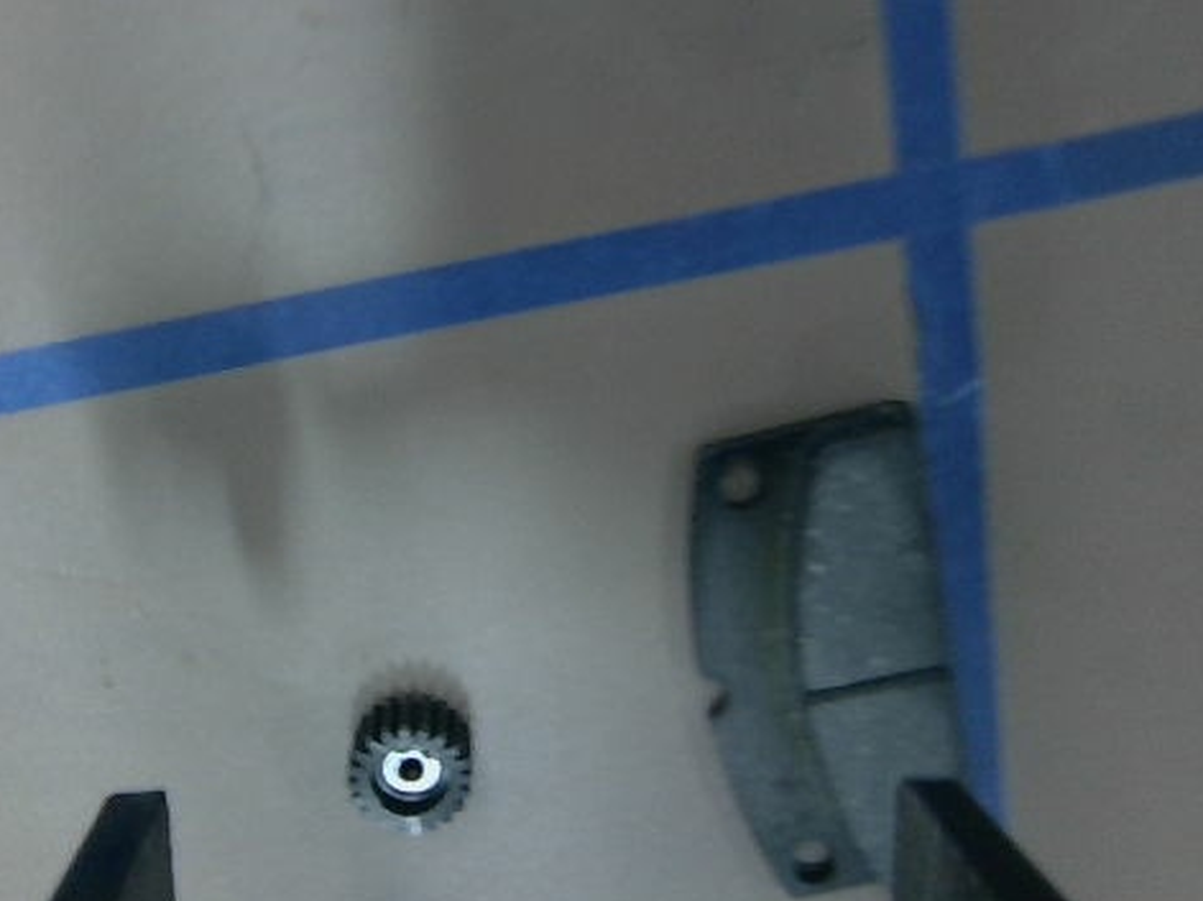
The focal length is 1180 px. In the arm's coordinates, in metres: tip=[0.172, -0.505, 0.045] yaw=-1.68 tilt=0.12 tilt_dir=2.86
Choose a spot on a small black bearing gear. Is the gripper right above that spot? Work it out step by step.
Small black bearing gear: pixel (412, 741)
Going straight down, the gripper lands at: (512, 657)
Offset right in the picture: about -0.017 m
Offset up in the picture: about -0.013 m
Picture right, in the arm's axes = (cos(yaw), sin(yaw)) = (cos(-1.68), sin(-1.68)) = (-0.109, -0.994)
Picture up, in the arm's axes = (-sin(yaw), cos(yaw)) = (0.994, -0.109)
Move = offset right * picture right + offset up * picture up = -0.017 * (-0.109, -0.994) + (-0.013) * (0.994, -0.109) = (-0.011, 0.018) m
Goal = tip + move = (0.172, -0.505) + (-0.011, 0.018) = (0.161, -0.487) m
Length of the move = sqrt((-0.011)^2 + 0.018^2) = 0.021 m
Lined up (within 0.02 m)? 0.021 >= 0.02, so no
